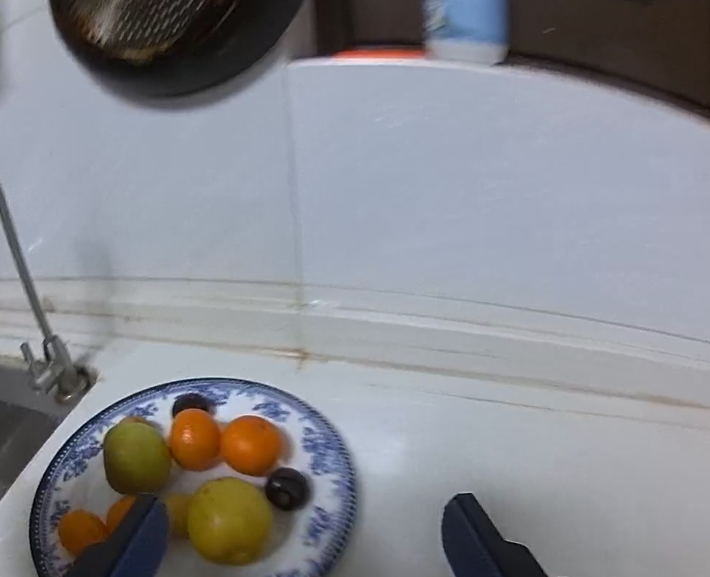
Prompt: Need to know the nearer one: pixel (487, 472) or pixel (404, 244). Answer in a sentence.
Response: Between pixel (404, 244) and pixel (487, 472), the nearer to the camera turns out to be pixel (487, 472).

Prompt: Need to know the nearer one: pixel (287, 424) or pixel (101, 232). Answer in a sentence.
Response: Between pixel (101, 232) and pixel (287, 424), the nearer to the camera turns out to be pixel (287, 424).

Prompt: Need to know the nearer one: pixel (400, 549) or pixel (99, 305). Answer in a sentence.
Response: Between pixel (99, 305) and pixel (400, 549), the nearer to the camera turns out to be pixel (400, 549).

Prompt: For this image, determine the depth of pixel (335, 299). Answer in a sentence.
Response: The estimated depth of pixel (335, 299) from the camera is 37.7 centimeters.

